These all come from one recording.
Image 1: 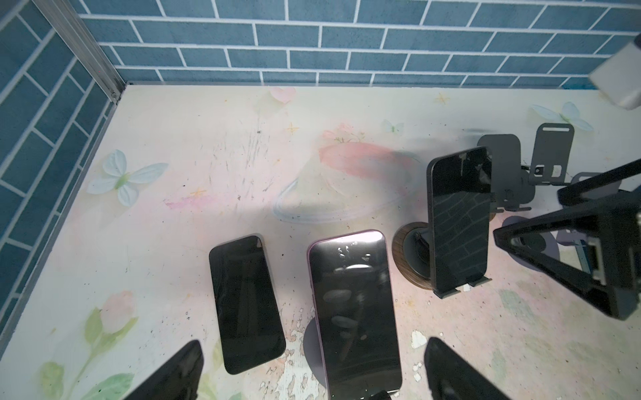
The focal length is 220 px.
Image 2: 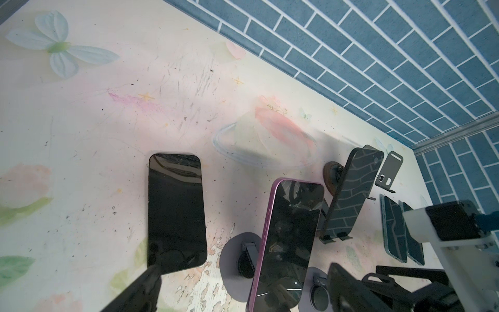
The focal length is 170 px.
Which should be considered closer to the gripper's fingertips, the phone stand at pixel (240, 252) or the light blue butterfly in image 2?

The phone stand

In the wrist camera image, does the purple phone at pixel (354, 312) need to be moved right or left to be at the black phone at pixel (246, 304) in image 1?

Left

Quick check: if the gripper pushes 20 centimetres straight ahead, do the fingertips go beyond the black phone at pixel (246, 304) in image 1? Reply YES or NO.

YES

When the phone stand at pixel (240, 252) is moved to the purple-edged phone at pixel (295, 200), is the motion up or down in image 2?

Up

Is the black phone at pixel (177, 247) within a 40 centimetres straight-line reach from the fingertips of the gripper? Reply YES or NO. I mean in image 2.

YES

